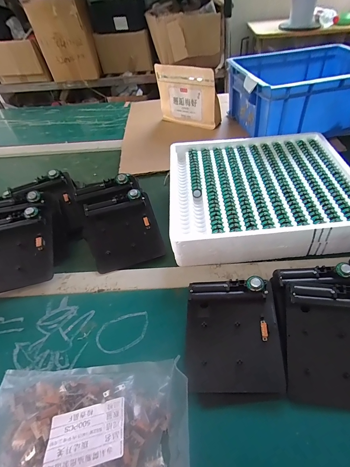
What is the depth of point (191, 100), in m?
0.606
